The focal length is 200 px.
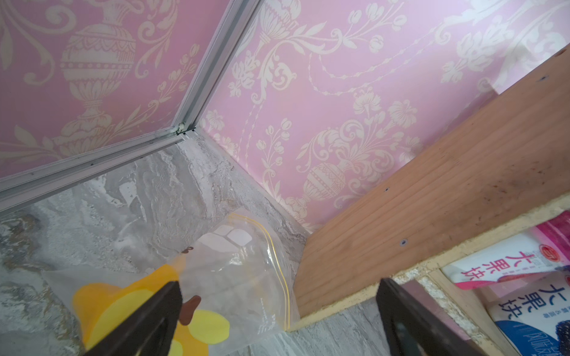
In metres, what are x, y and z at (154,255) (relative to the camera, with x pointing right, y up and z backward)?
(-0.162, -0.090, -0.252)

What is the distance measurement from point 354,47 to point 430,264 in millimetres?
328

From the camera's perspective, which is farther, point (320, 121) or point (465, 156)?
point (320, 121)

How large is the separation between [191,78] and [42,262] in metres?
0.340

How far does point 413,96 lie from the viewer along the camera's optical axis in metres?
0.358

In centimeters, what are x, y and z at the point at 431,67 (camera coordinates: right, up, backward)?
(23.9, 16.9, -33.6)

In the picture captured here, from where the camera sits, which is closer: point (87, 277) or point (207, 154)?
point (87, 277)

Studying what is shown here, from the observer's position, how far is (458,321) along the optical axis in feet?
0.705

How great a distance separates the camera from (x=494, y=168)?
215 millimetres

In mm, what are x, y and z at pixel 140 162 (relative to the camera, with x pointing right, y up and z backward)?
(-224, 22, -310)

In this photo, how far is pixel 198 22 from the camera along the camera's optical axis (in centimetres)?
31.3

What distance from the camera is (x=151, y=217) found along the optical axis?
275 mm

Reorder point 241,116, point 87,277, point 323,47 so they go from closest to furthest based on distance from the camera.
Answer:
point 87,277 < point 323,47 < point 241,116

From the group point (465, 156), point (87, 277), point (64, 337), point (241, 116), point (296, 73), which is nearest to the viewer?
point (64, 337)

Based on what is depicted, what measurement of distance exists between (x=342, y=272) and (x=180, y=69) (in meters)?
0.410

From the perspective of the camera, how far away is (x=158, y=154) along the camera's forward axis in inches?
13.46

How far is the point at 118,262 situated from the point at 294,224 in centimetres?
33.5

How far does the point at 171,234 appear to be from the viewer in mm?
280

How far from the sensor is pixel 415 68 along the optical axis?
1.121 feet

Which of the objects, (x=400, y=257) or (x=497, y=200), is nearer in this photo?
(x=497, y=200)

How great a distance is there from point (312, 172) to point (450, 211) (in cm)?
27.2

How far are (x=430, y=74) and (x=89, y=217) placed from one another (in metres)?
0.518

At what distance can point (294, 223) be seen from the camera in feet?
1.593
